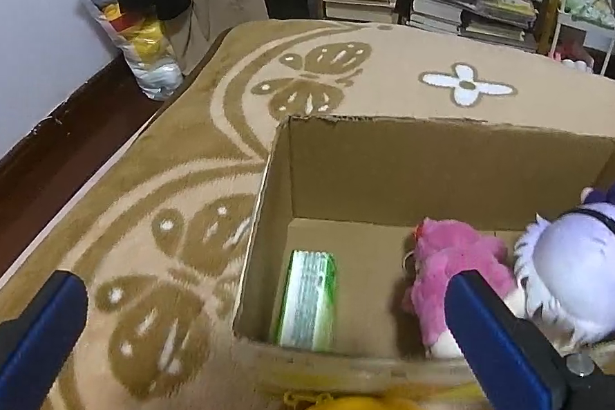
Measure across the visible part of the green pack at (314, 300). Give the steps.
Physical size ≈ 3.0 cm
Endpoints: (282, 296), (334, 303)
Size in pixels = √((334 − 282)² + (303 − 296)²) = 52 px
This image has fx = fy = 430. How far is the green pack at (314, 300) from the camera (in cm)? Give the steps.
Distance from the camera = focal length × physical size / size in pixels = 430 × 3.0 / 52 = 24.8 cm
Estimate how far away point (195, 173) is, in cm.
41.0
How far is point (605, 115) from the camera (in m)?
0.407
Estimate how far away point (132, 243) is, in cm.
35.0
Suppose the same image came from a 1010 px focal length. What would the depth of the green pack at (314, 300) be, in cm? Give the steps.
Distance from the camera = focal length × physical size / size in pixels = 1010 × 3.0 / 52 = 58.3 cm
